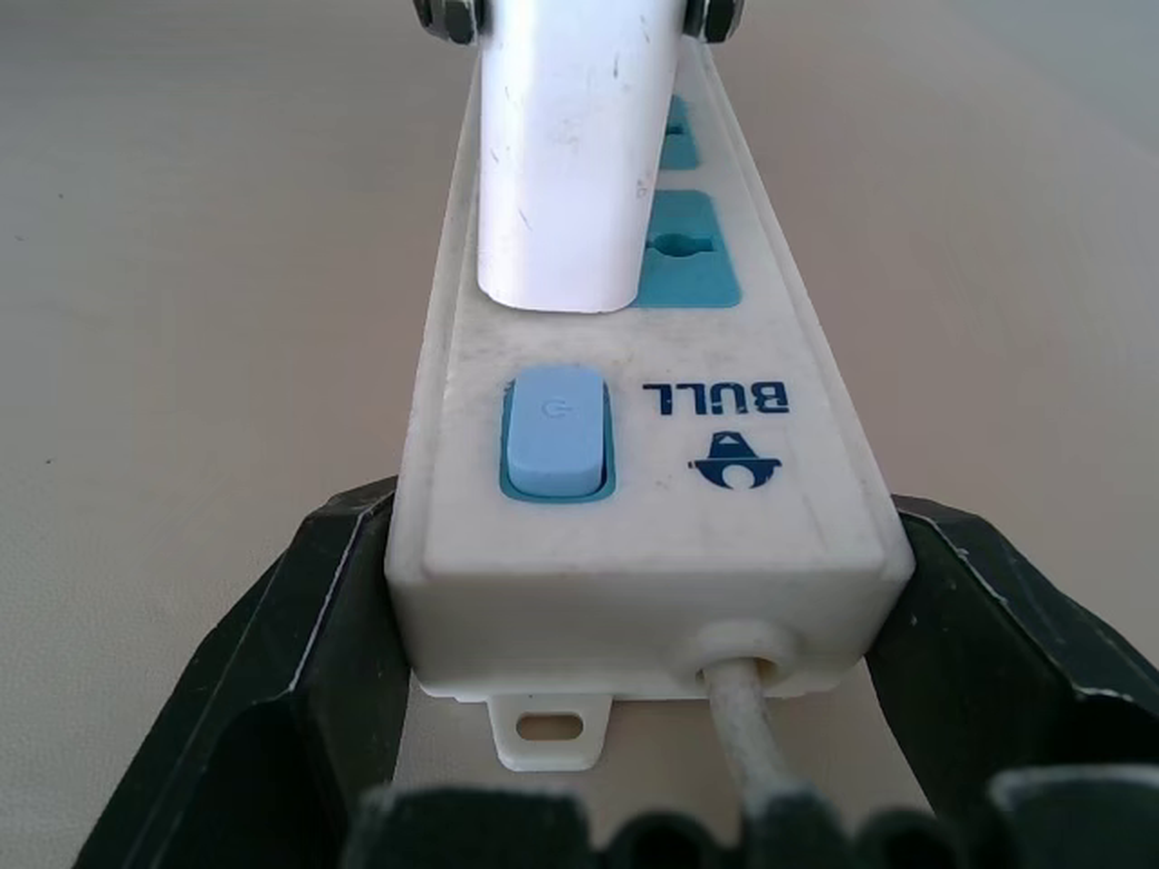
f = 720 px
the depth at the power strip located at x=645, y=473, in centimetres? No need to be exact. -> 8 cm
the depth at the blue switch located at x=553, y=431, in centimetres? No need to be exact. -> 8 cm
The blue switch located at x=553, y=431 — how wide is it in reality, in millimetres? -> 12 mm
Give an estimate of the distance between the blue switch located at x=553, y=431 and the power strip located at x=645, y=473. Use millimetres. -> 11 mm
